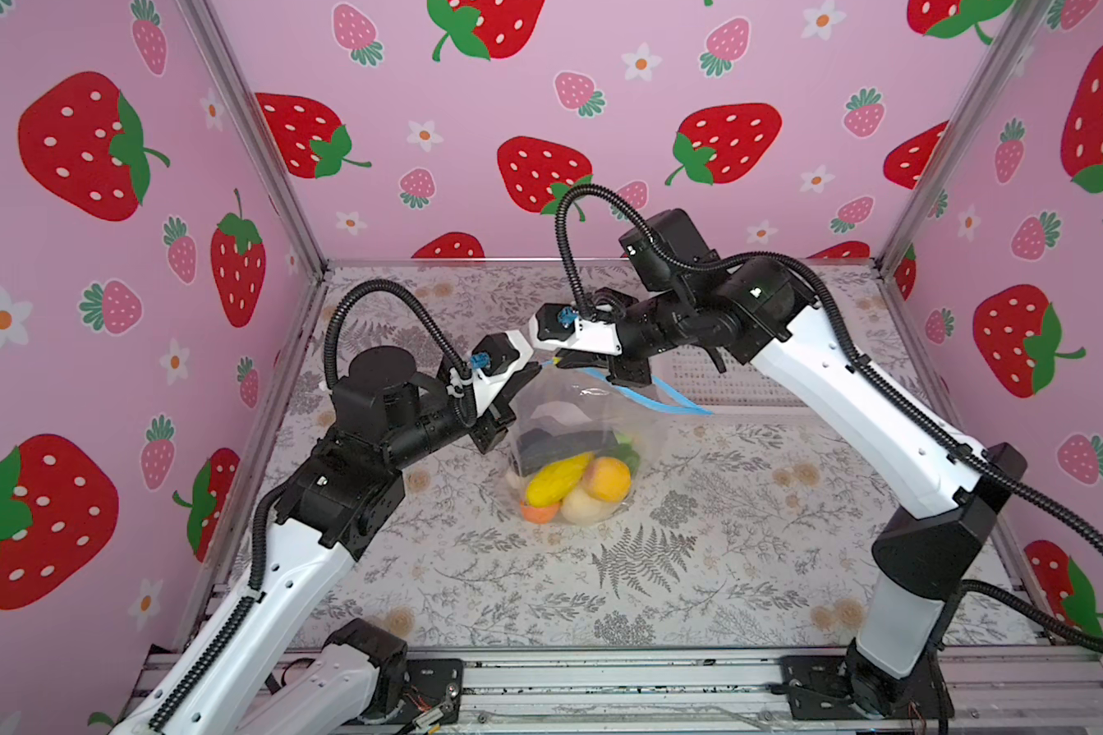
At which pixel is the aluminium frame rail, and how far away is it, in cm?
(522, 716), 74.3 cm
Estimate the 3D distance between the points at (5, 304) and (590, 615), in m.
0.755
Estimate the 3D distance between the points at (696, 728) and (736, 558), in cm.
22.0
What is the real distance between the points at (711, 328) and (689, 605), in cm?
50.3
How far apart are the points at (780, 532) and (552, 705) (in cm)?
39.9
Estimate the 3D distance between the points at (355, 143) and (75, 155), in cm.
44.7
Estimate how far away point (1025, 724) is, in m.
0.734
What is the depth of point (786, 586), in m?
0.842
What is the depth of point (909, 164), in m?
1.108
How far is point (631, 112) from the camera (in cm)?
102.3
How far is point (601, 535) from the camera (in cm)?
88.9
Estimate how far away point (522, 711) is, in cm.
75.0
